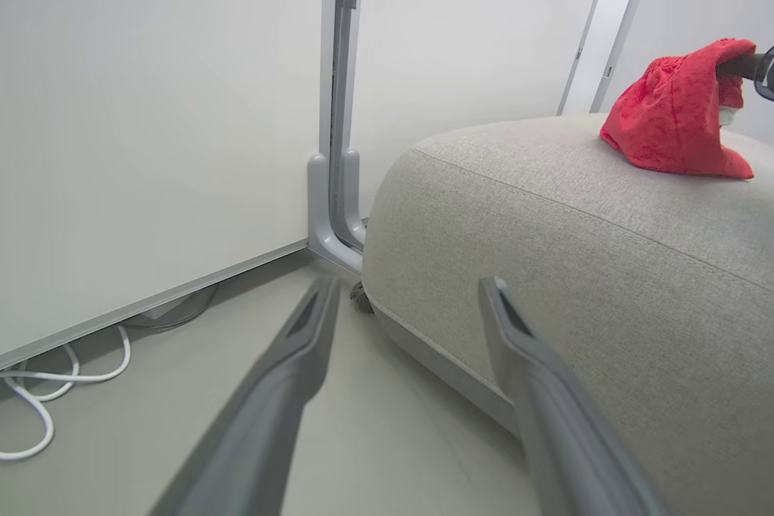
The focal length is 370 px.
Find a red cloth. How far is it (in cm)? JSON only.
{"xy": [661, 127], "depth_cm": 33.4}
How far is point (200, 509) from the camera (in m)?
0.05
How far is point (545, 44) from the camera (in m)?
1.10
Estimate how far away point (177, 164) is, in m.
0.47
